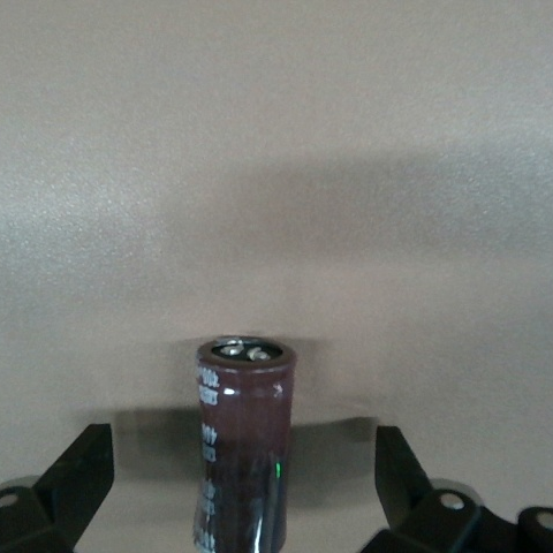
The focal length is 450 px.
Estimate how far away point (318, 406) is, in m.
0.151
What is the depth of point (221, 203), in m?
0.140
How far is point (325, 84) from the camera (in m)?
0.134
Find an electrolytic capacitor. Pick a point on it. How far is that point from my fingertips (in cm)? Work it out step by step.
Where the fingertips would meet: at (244, 450), depth ≈ 16.4 cm
Electrolytic capacitor: at (243, 449), depth ≈ 12.2 cm
Forward = object depth − fingertip depth = 12.2 − 16.4 = -4.2 cm
Right of the fingertips ≈ 0.3 cm
Down from the fingertips ≈ -1.6 cm
Straight-line distance = √(forward² + right² + down²) = √((-4.2)² + 0.3² + (-1.6)²) = 4.5 cm
